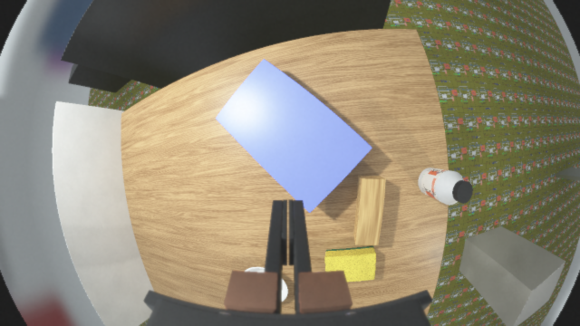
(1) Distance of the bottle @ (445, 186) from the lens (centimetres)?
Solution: The bottle @ (445, 186) sits 20.8 cm from the camera.
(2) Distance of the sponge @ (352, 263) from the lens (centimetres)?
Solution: The sponge @ (352, 263) sits 30.2 cm from the camera.
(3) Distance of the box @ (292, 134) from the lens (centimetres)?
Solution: The box @ (292, 134) sits 29.7 cm from the camera.
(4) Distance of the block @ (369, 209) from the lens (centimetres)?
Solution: The block @ (369, 209) sits 27.9 cm from the camera.
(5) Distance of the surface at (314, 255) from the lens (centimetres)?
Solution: The surface at (314, 255) sits 35.2 cm from the camera.
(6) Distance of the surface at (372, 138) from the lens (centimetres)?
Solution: The surface at (372, 138) sits 31.8 cm from the camera.
